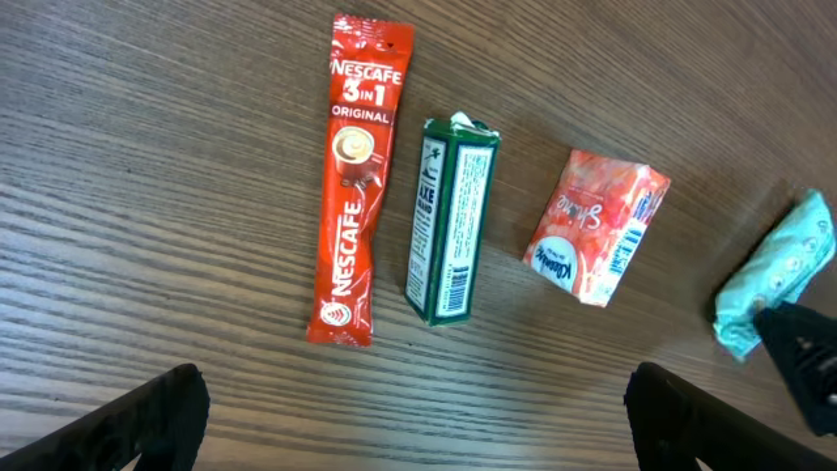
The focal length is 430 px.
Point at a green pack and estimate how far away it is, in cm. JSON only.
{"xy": [461, 144], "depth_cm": 18.1}
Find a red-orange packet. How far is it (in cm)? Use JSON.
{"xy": [370, 41], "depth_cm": 17.7}
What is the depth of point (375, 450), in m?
0.269
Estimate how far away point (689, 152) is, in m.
0.281
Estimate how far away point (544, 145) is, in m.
0.237
